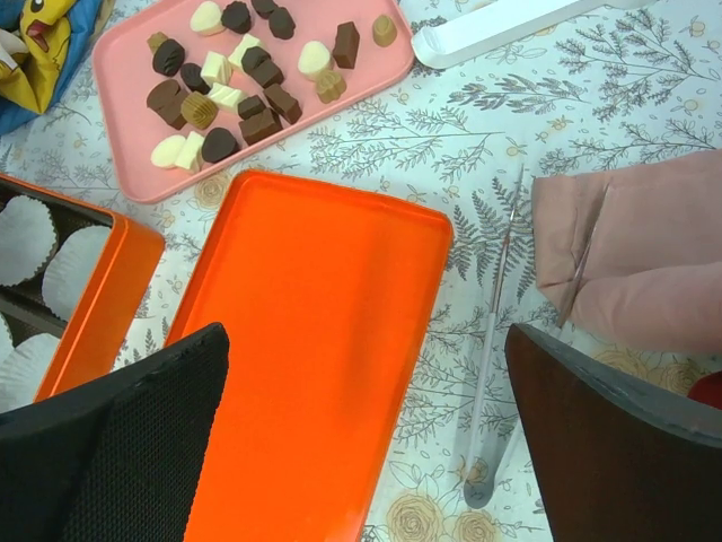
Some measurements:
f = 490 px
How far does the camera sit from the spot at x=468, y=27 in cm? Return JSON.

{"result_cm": 40.7}

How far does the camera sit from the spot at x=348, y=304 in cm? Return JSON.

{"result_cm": 39.2}

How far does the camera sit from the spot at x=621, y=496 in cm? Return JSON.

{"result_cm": 8.2}

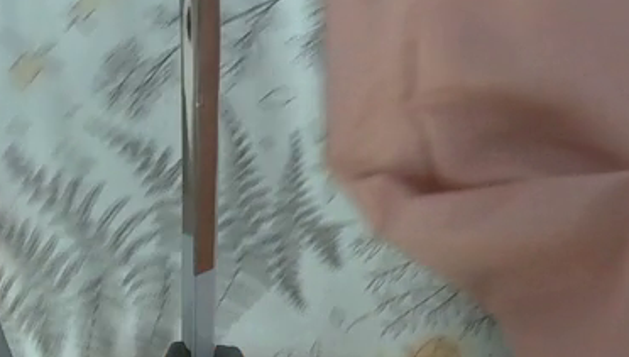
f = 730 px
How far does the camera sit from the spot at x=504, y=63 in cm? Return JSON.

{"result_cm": 24.6}

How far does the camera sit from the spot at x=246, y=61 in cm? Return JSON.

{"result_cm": 24.4}

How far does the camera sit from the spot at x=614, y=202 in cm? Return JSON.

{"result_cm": 20.9}

